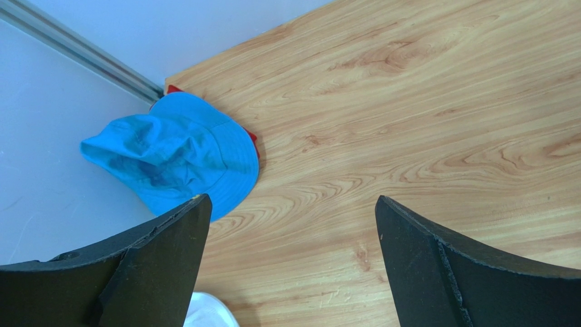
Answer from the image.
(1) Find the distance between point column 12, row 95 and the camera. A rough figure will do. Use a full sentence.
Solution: The estimated depth of point column 12, row 95 from the camera is 40 cm.
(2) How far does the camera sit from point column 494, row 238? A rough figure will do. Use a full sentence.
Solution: Along the camera's viewing axis, point column 494, row 238 is 32 cm out.
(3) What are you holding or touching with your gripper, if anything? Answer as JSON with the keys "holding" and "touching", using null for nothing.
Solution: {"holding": null, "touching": null}
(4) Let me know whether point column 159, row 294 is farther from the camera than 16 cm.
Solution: Nope
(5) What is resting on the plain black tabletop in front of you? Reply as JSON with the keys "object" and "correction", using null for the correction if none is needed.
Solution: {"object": "blue hat", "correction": "The tabletop is not plain black; it is light brown with a wood-grain pattern."}
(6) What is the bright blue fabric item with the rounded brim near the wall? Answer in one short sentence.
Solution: It is a hat.
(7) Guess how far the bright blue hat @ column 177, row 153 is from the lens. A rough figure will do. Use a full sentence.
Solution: The bright blue hat @ column 177, row 153 is at a depth of 41 cm.
